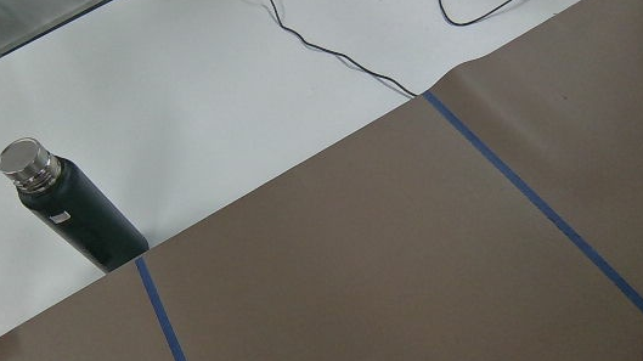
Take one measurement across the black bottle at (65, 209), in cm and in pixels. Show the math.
Actual size ~ 6.5 cm
Opposite edges: (49, 225), (92, 183)
Size in the image = sqrt((92 - 49)**2 + (225 - 183)**2) = 60 px
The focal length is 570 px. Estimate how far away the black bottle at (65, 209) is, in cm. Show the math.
Distance from the camera = focal length * actual size / size in the image = 570 * 6.5 / 60 = 61.8 cm
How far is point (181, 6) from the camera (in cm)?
106.4
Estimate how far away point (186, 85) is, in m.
0.947
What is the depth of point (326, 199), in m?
0.648
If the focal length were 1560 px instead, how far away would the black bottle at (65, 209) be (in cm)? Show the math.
Distance from the camera = focal length * actual size / size in the image = 1560 * 6.5 / 60 = 169.0 cm
